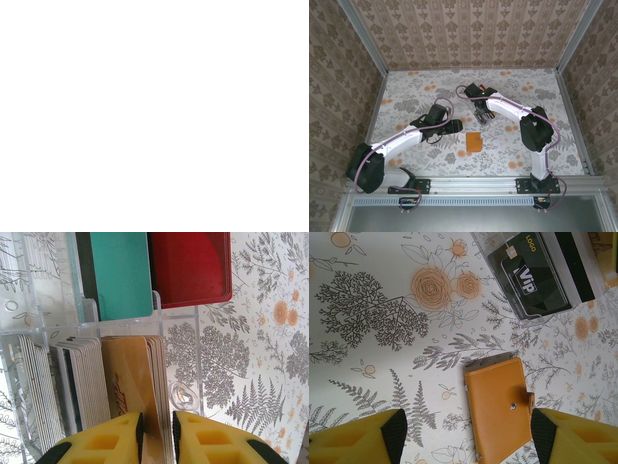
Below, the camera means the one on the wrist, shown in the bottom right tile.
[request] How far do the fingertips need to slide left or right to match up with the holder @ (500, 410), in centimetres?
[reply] Right by 3.5 centimetres
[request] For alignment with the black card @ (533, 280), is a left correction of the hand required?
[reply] No
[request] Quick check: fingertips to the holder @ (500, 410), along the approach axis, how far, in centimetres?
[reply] 8.4 centimetres
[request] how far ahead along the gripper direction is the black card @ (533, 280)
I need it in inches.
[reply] 5.6 inches
